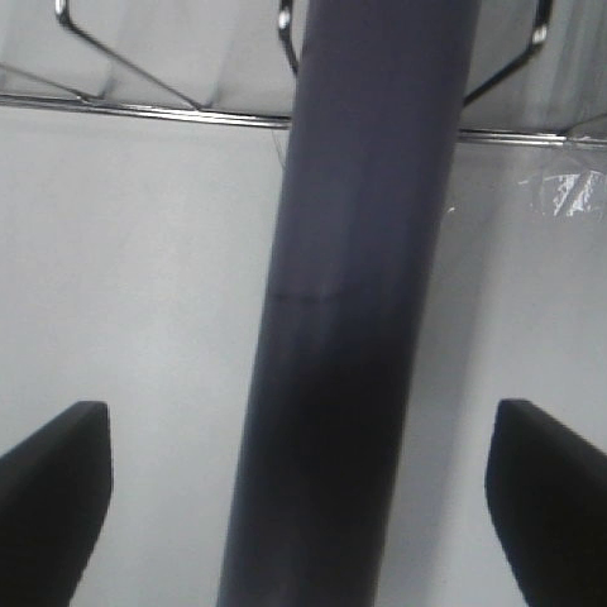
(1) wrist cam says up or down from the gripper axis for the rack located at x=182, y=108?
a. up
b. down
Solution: a
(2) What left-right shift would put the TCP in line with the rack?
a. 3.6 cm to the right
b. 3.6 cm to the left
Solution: b
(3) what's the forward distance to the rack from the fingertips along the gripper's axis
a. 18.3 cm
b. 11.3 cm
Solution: b
